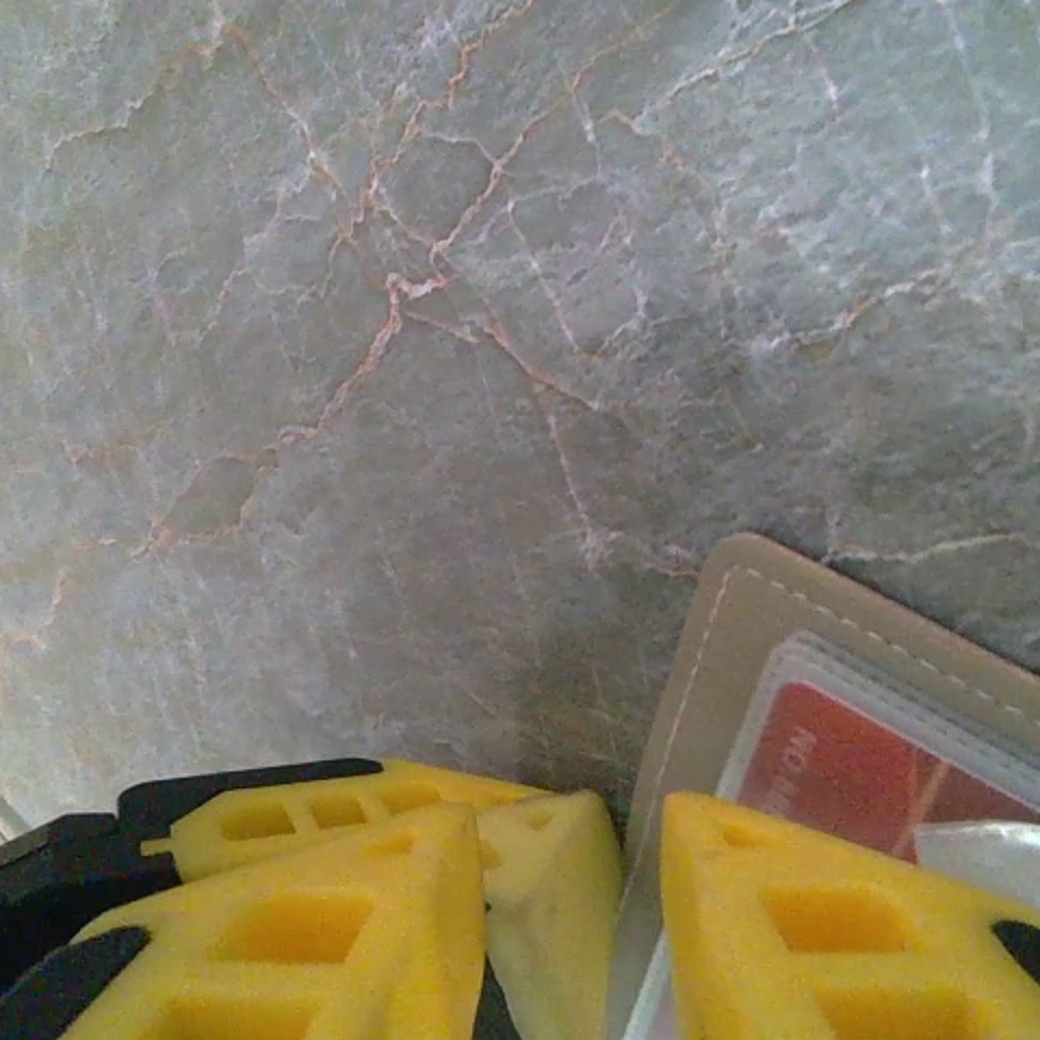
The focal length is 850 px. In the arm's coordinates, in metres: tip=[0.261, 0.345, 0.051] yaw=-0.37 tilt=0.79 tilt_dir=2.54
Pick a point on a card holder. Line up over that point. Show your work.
Card holder: pixel (726, 648)
Where the gripper would land: (701, 740)
Error right in the picture ≈ 0.002 m
Error up in the picture ≈ 0.012 m
Picture right, in the arm's axes = (cos(yaw), sin(yaw)) = (cos(-0.37), sin(-0.37)) = (0.932, -0.362)
Picture up, in the arm's axes = (-sin(yaw), cos(yaw)) = (0.362, 0.932)
Move = error right × picture right + error up × picture up = 0.002 × (0.932, -0.362) + 0.012 × (0.362, 0.932) = (0.006, 0.010) m
New position = tip + move = (0.261, 0.345) + (0.006, 0.010) = (0.267, 0.355) m
Distance to move = √(0.006² + 0.010²) = 0.012 m
Lined up to begin with (within 0.02 m)? 0.012 < 0.02, so yes
